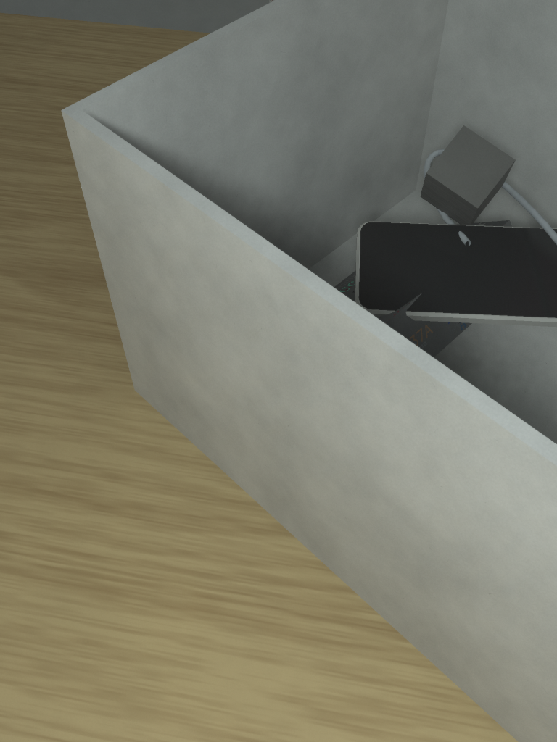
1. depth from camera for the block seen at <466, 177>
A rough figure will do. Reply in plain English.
It's roughly 467 mm from the lens.
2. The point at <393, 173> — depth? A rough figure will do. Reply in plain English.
Looks like 605 mm.
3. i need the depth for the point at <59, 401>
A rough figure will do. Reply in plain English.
Looks like 526 mm.
